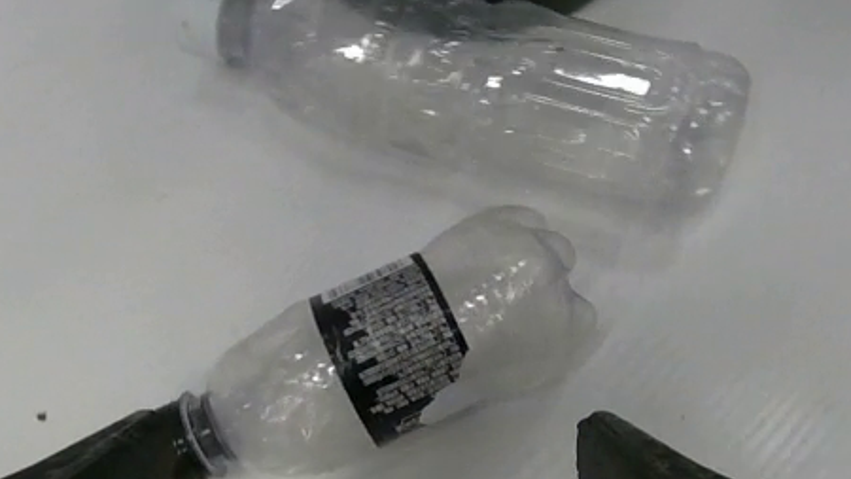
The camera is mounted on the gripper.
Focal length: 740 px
Would you say the bottle seen at x=469, y=320 is left or right of the gripper?
=> Right
How far in the gripper's pointing direction does the bottle seen at x=469, y=320 lie beyond the fingertips?
=> Approx. 7.2 cm
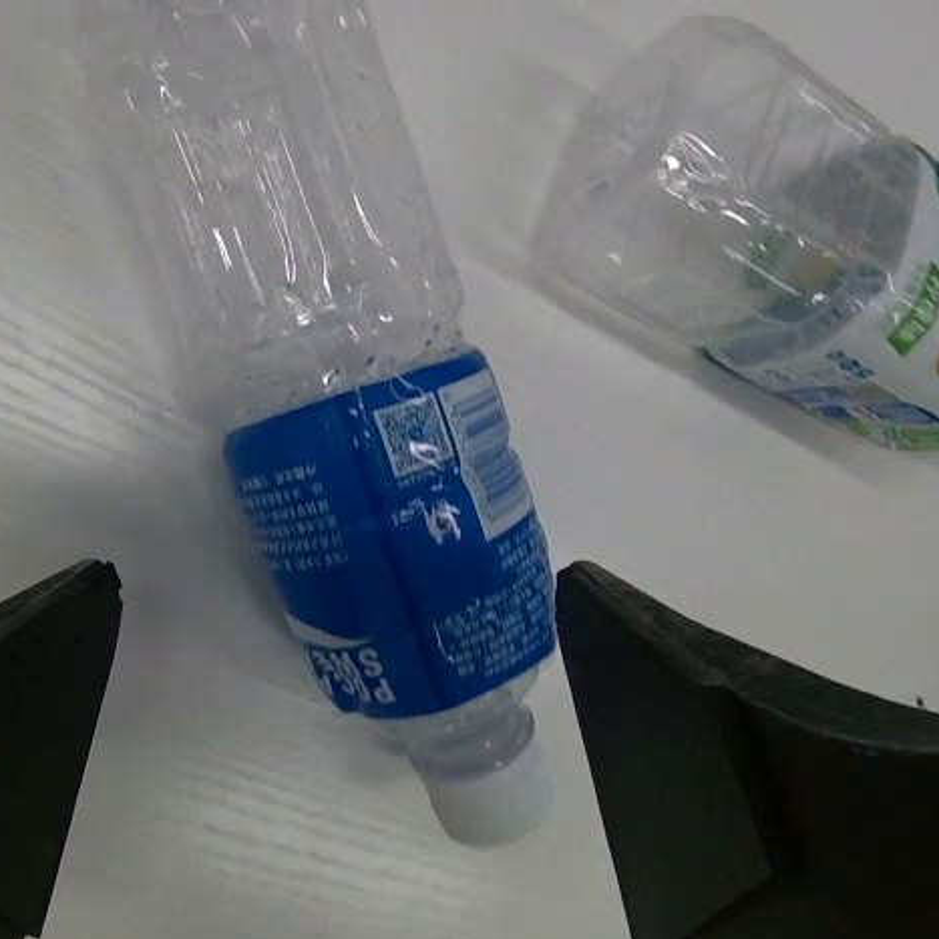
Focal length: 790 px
Would you say the bottle seen at x=250, y=111 is left or right of the gripper?
=> Left
How far in the gripper's pointing direction does the bottle seen at x=250, y=111 lie beyond the fingertips?
=> Approx. 12.4 cm
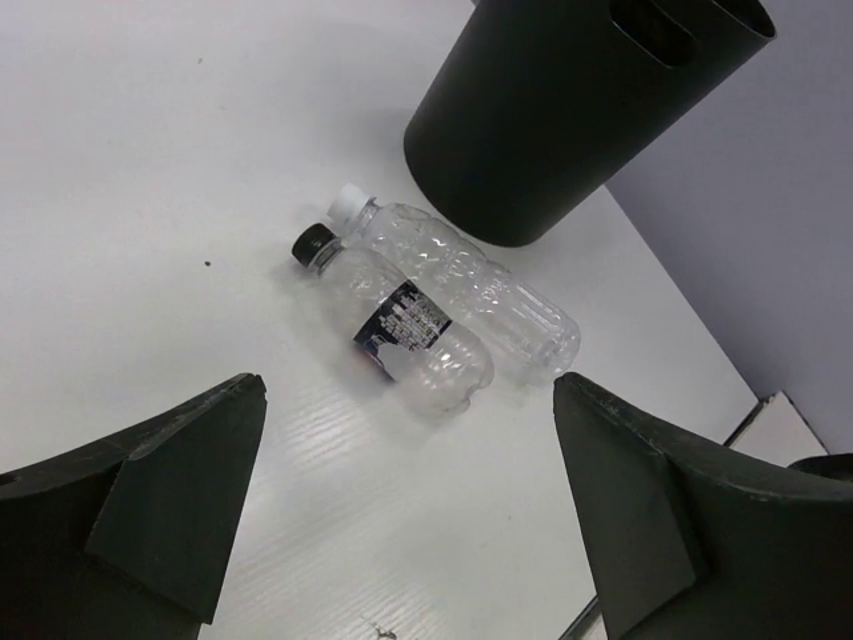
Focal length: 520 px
Would you say the bottle seen at x=440, y=363 is left or right of the gripper?
=> Right
How far in the gripper's pointing direction does the white cap seen at x=348, y=206 lie beyond the fingertips?
=> Approx. 22.0 cm
